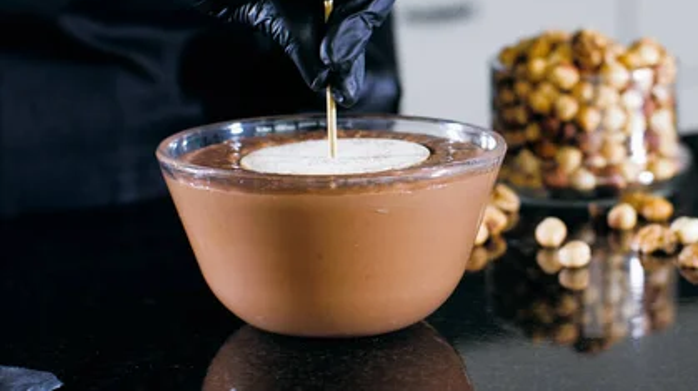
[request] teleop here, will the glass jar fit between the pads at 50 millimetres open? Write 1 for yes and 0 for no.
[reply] 0
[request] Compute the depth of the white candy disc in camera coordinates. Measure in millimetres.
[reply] 1004 millimetres
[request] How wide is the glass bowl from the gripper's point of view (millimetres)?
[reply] 135 millimetres
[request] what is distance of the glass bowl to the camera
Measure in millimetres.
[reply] 965 millimetres
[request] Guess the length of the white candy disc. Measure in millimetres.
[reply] 88 millimetres
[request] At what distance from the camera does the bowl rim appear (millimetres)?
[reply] 957 millimetres
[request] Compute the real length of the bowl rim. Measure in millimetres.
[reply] 161 millimetres
